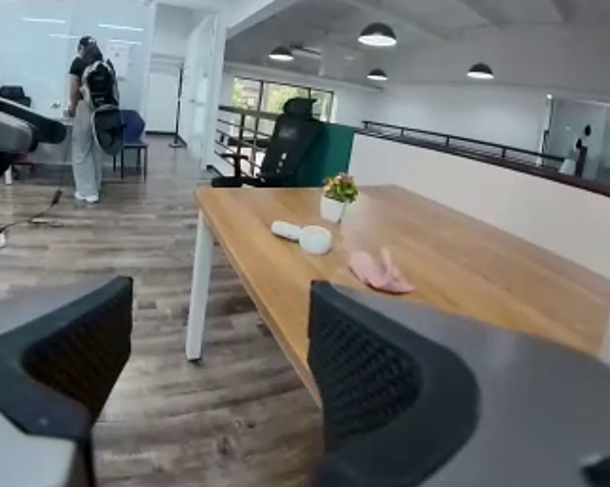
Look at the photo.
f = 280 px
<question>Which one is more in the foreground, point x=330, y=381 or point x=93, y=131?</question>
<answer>point x=330, y=381</answer>
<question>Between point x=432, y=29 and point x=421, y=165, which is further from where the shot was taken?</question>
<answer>point x=432, y=29</answer>
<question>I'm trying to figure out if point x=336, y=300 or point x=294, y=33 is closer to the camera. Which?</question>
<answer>point x=336, y=300</answer>
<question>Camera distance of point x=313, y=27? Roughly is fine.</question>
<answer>4.9m</answer>
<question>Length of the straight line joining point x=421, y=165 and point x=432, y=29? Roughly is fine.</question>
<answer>5.5m</answer>
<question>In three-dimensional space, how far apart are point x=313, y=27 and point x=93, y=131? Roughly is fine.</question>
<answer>5.2m</answer>
